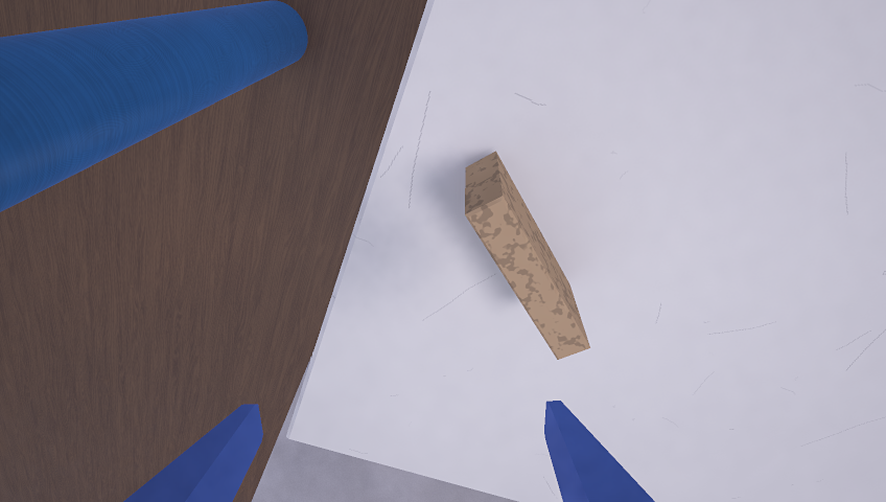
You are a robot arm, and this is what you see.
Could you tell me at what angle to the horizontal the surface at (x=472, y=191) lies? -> Around 90 deg
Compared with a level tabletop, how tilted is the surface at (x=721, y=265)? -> Around 0 deg
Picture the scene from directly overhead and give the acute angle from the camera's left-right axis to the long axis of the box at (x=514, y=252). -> Around 59 deg
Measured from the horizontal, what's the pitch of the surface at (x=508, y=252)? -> Around 0 deg
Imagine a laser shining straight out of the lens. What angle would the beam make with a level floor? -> Around 58 deg
